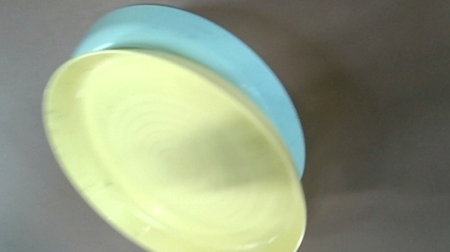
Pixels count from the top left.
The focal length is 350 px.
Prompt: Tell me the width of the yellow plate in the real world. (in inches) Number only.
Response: 7.5

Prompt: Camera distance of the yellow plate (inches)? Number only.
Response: 9.6

